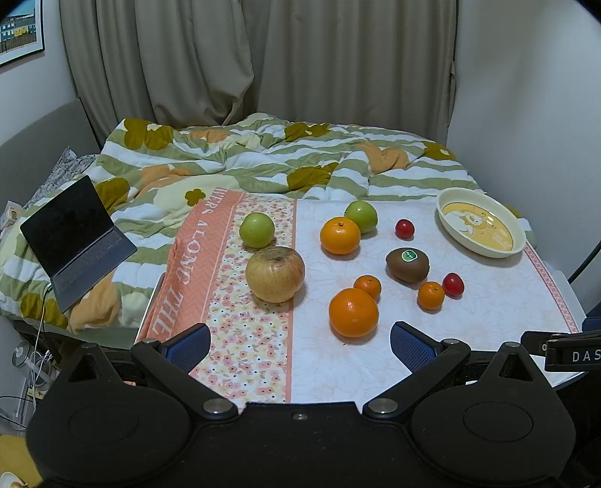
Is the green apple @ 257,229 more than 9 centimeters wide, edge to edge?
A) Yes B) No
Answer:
B
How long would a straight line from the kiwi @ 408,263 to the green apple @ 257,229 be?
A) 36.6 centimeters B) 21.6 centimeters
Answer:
B
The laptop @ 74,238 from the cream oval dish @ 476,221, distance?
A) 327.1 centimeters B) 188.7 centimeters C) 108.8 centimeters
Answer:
C
